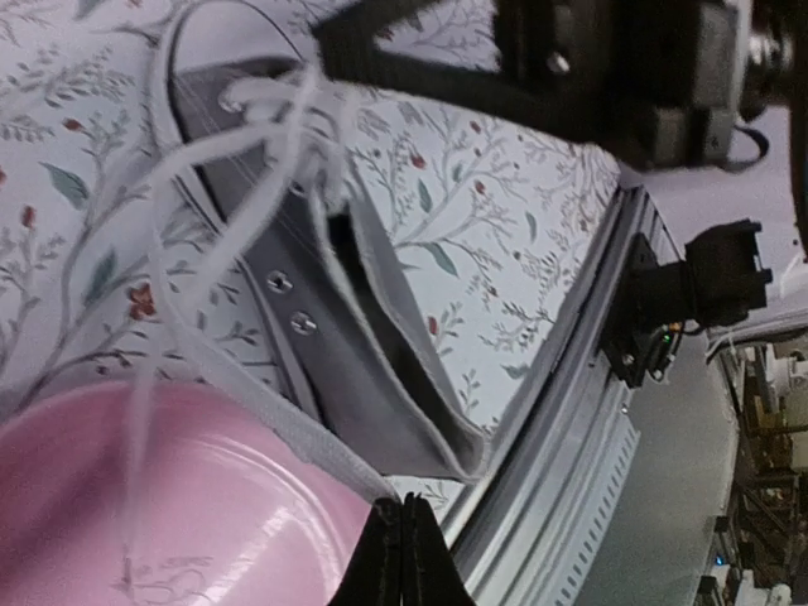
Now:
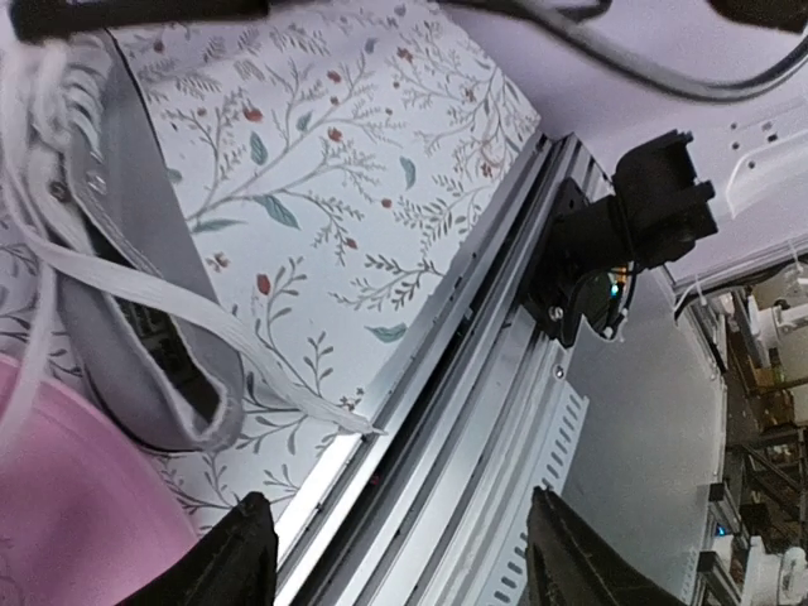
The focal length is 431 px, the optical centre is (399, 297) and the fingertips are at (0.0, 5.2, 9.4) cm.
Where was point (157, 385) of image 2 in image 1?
[425, 432]
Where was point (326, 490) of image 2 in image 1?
[450, 506]
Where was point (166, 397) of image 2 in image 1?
[435, 441]
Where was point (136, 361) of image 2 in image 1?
[406, 412]
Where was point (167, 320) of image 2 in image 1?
[423, 375]
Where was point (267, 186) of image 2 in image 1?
[433, 234]
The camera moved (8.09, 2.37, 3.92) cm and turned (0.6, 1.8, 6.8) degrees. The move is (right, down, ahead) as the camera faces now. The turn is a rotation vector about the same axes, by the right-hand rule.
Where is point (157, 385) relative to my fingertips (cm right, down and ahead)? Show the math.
In image 1: (425, 432)
Lens distortion: too large to triangulate
Estimated depth ≈ 11.2 cm
Right of the camera ≈ -7.2 cm
Down from the camera ≈ 2.6 cm
From the fingertips = (right, down, depth) - fingertips = (-7.2, 2.6, 11.2) - (0.0, 5.2, 9.4) = (-7.2, -2.6, 1.8) cm
If I closed now, would that point be between the fingertips? no
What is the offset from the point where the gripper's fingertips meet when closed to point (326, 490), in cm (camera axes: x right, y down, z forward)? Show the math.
In image 1: (450, 506)
Lens distortion: too large to triangulate
Estimated depth ≈ 19.3 cm
Right of the camera ≈ -3.6 cm
Down from the camera ≈ 9.4 cm
From the fingertips = (right, down, depth) - fingertips = (-3.6, 9.4, 19.3) - (0.0, 5.2, 9.4) = (-3.6, 4.2, 9.9) cm
If I closed now, would that point be between the fingertips? no
